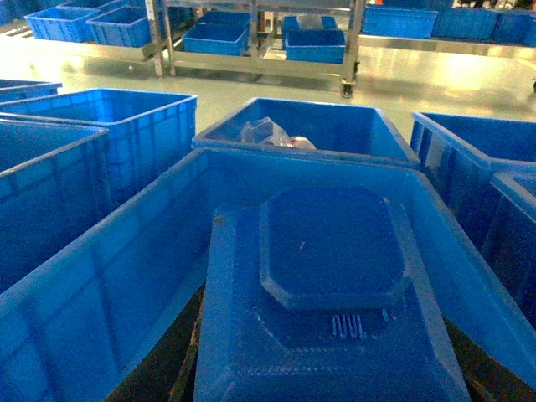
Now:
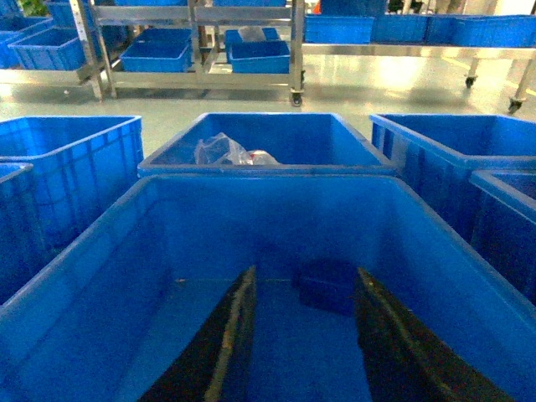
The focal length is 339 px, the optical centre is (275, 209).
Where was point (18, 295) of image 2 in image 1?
[105, 220]
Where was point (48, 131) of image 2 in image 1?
[117, 103]
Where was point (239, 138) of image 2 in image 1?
[283, 123]
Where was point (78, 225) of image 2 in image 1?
[136, 186]
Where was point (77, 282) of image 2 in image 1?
[142, 221]
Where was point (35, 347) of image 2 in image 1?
[113, 260]
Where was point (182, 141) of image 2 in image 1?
[231, 122]
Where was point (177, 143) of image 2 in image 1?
[227, 123]
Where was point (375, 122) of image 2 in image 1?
[416, 120]
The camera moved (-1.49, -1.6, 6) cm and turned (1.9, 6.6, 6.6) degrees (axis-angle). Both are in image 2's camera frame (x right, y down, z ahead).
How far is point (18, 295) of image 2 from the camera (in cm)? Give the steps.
Match in image 1: (105, 220)
Lens distortion: small
With the camera's turn undone = (105, 220) rotated by (-1.9, -6.6, -6.6) degrees = (56, 256)
Parallax in y = 256 - 295 = -39 px
Pixels from centre = 256 - 209 = 47 px
Depth = (focal length × move down - pixels from centre × move ahead) / parallax = (339 × (-1.6) - 47 × 6) / (-39) = (-542.4 - 282) / (-39) = -824.4 / (-39) = 21.1 cm
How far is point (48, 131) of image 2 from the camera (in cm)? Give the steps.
Match in image 1: (117, 103)
Lens distortion: small
With the camera's turn undone = (117, 103) rotated by (-1.9, -6.6, -6.6) degrees = (57, 131)
Parallax in x = 57 - 48 = 9 px, too small to triangulate
Estimated depth ≈ 86.6 cm
